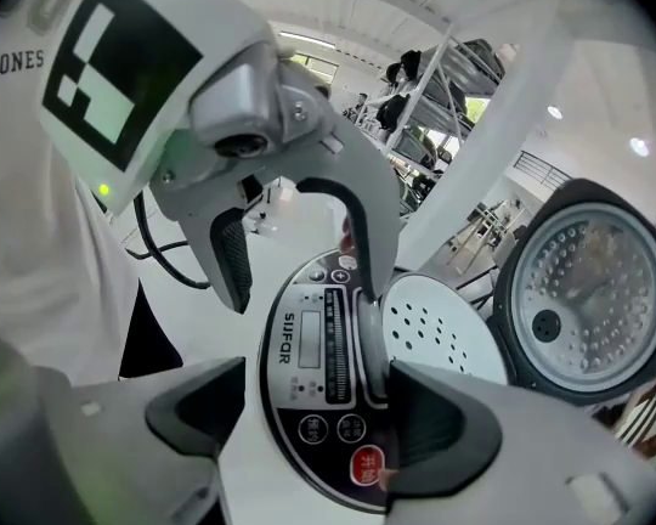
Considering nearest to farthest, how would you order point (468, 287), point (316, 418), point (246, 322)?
point (316, 418) < point (246, 322) < point (468, 287)

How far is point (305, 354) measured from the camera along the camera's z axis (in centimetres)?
10.4

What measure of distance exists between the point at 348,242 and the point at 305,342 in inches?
3.20

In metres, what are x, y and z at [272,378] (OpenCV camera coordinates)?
(-0.032, 0.068, 0.092)

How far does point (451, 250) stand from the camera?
2.534 metres

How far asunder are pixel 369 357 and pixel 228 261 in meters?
0.118

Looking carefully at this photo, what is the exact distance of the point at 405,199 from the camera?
4.373 feet

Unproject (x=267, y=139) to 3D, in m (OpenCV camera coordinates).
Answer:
(-0.027, -0.056, 0.072)

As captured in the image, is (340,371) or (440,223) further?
(440,223)

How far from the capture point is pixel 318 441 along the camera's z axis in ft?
0.234

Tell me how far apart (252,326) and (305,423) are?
10.45 inches

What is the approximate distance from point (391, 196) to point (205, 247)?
127 mm

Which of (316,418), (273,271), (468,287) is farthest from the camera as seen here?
(468,287)

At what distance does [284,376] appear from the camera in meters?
0.094

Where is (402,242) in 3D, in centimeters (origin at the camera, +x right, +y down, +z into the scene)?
(60.6, -16.5, 143.1)

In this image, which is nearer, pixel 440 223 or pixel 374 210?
pixel 374 210

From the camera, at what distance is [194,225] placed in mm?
106

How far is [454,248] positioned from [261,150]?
126.77 inches

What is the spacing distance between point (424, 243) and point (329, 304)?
1.405 m

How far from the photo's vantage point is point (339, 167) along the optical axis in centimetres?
9.4

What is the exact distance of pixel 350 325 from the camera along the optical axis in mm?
121

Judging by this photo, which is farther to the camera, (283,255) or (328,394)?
(283,255)

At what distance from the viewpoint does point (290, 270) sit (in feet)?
1.406
